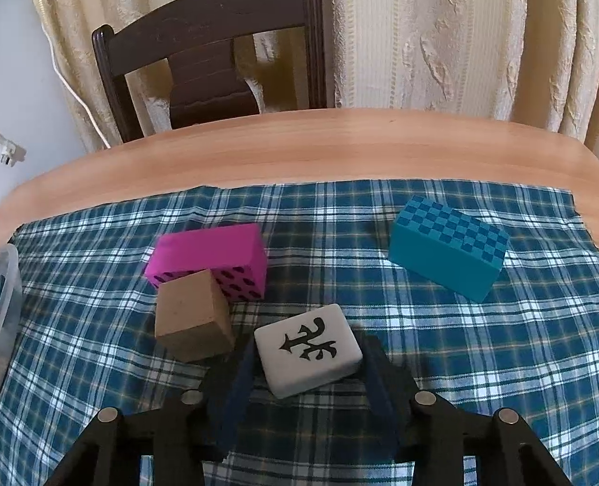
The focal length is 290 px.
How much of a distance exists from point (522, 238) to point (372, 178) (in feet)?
0.397

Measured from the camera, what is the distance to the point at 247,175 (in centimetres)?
23.9

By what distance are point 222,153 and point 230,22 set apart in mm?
222

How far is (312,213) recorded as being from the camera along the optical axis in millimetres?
192

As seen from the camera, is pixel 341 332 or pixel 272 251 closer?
pixel 341 332

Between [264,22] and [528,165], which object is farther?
[264,22]

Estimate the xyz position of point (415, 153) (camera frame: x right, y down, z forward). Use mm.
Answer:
(103, -82, 239)

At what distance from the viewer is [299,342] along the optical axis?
4.30 inches

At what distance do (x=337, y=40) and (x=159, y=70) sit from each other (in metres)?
0.371

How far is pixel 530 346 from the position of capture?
0.105 metres

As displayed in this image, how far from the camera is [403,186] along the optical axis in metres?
0.193

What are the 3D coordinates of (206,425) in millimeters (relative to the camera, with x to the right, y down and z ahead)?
(-26, 49, 65)

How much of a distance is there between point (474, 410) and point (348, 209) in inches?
5.55

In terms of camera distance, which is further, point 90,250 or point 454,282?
point 90,250

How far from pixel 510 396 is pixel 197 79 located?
1.625 feet

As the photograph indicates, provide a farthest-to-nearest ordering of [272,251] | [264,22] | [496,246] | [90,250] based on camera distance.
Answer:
[264,22] > [90,250] > [272,251] > [496,246]

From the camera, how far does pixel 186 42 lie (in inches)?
13.13

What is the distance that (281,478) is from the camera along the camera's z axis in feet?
0.282

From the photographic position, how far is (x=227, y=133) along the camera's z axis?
31.2 centimetres

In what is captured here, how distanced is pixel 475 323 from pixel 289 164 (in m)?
0.189

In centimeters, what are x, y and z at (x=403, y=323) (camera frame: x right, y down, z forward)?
(5.0, 3.8, 13.0)

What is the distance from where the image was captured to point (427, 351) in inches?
4.62

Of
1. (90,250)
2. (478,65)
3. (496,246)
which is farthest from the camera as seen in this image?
(478,65)
